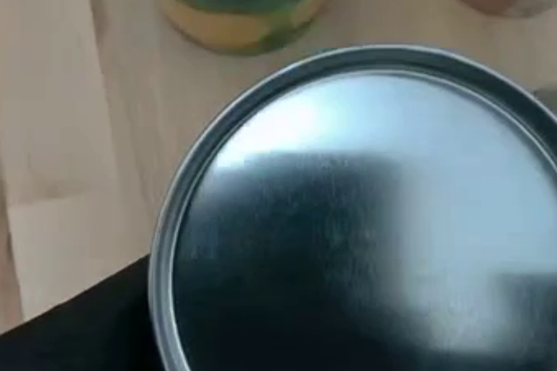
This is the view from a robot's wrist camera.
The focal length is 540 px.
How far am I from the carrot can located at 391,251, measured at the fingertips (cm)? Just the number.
3.3
